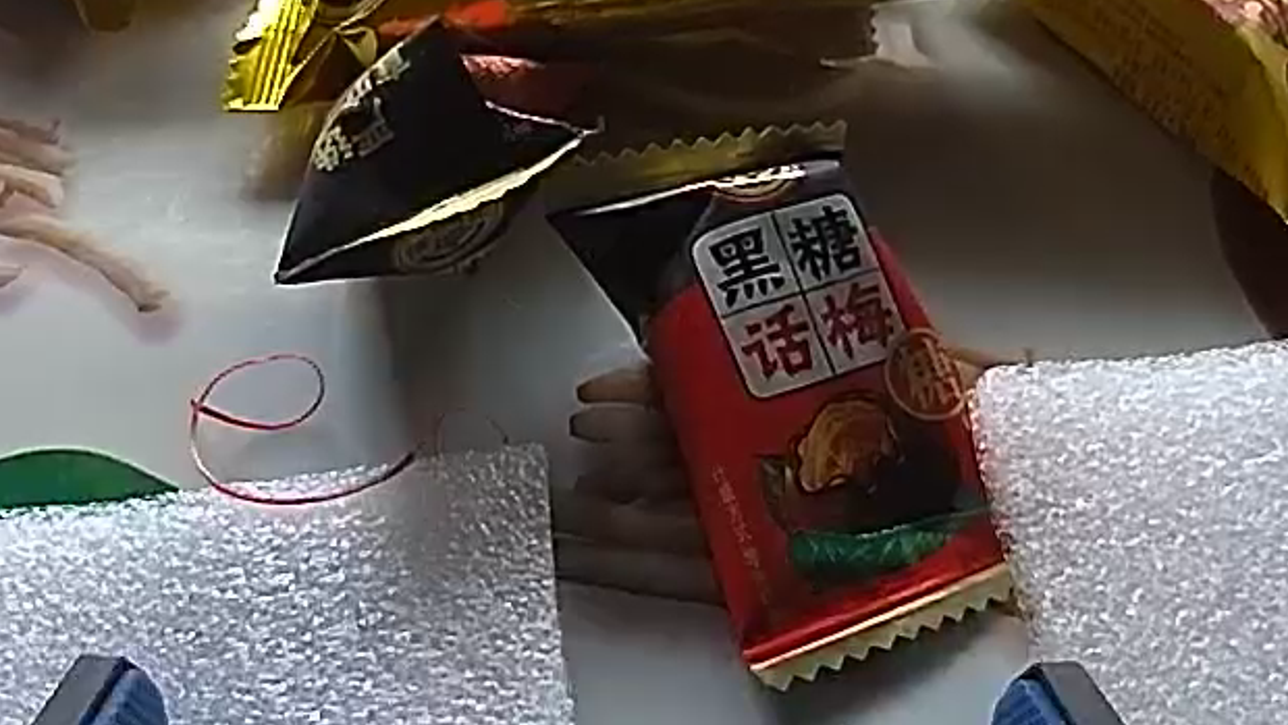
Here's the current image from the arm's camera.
Q1. From the camera's angle, does the long gold snack bar at (1218, 52) head right if it's pushed at the red packet at (813, 399)?
1. no
2. yes
A1. 1

Q2. If this image were shown on a transparent display and viewed from its front, is the long gold snack bar at (1218, 52) to the right or left of the red packet at (813, 399)?
1. right
2. left
A2. 1

Q3. If each object's y is its pixel distance from the top edge of the image, which is farther from zero, the long gold snack bar at (1218, 52) or the red packet at (813, 399)?
1. the long gold snack bar
2. the red packet
A3. 2

